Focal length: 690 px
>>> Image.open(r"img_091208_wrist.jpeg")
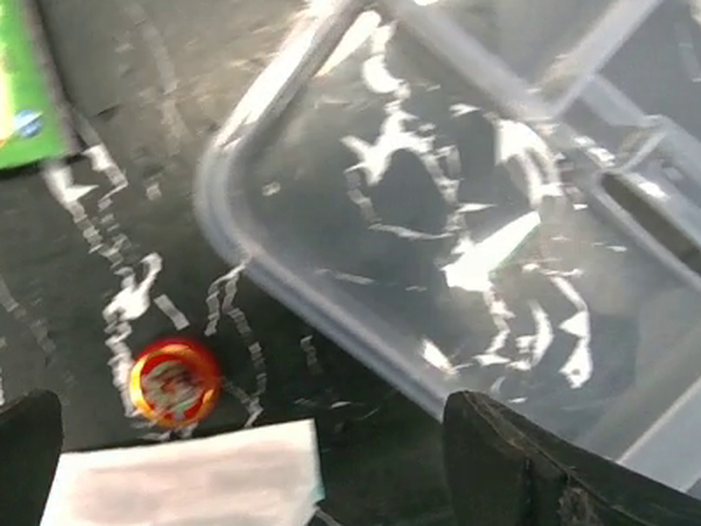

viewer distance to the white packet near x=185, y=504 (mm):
191
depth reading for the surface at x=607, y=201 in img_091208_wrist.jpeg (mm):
194
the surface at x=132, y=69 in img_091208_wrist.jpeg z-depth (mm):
183
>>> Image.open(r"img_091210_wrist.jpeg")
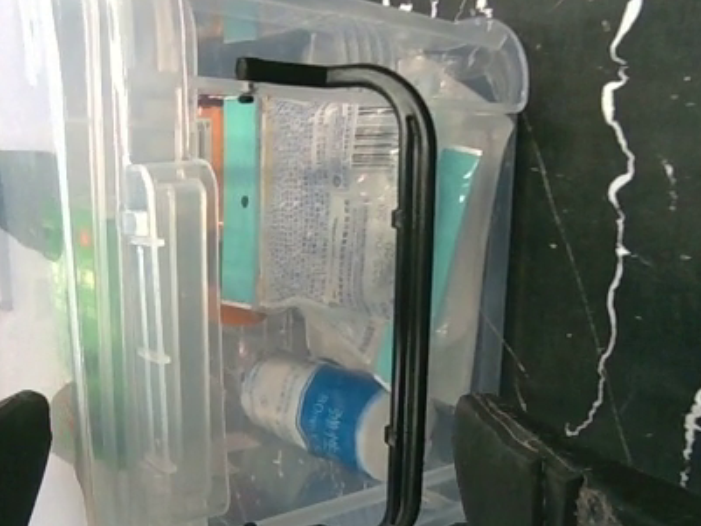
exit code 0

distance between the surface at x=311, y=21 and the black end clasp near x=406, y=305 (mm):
65
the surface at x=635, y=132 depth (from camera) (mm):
181
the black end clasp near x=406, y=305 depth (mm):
145
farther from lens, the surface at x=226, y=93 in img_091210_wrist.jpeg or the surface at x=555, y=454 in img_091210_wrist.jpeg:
surface at x=226, y=93 in img_091210_wrist.jpeg
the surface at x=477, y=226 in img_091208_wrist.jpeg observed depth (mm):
193
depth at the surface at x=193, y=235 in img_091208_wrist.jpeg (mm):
191
